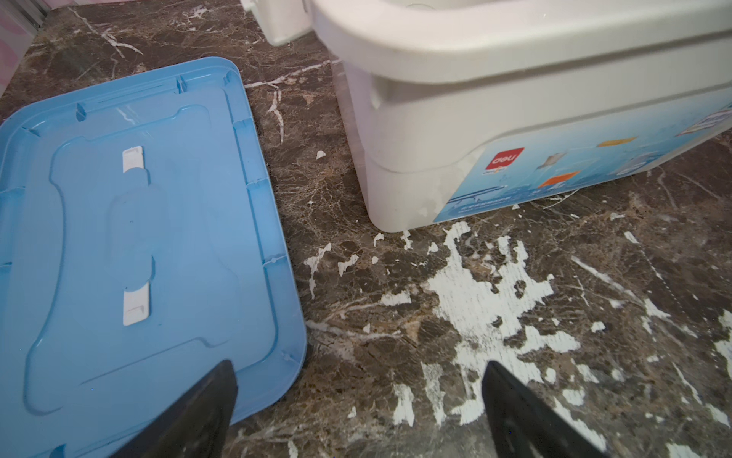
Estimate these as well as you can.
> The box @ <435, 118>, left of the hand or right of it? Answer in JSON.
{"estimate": "right"}
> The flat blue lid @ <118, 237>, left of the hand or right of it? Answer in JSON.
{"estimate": "left"}
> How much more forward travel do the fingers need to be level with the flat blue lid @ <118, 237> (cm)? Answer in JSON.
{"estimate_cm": 13.8}
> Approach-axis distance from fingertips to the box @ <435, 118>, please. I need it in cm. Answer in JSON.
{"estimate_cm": 4.1}
